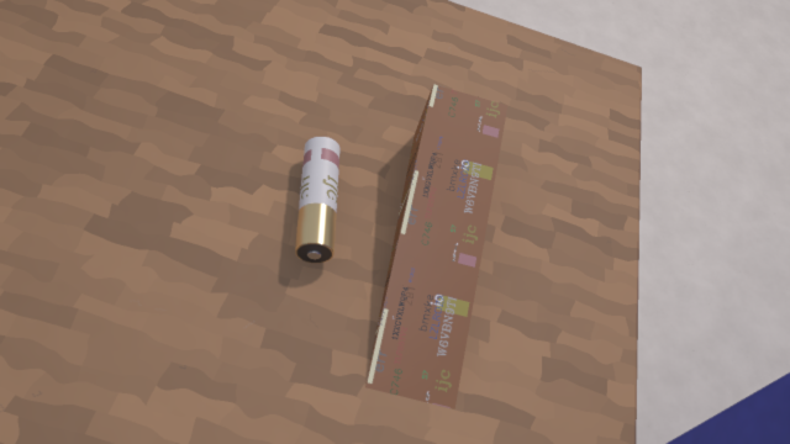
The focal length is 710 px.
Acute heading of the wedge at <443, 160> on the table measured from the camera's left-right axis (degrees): 81
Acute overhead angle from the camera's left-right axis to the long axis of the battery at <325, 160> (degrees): 90
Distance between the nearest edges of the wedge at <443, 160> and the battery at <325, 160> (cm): 2.8
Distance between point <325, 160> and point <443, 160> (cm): 5.9
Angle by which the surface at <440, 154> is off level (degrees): 15
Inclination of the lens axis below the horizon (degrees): 53
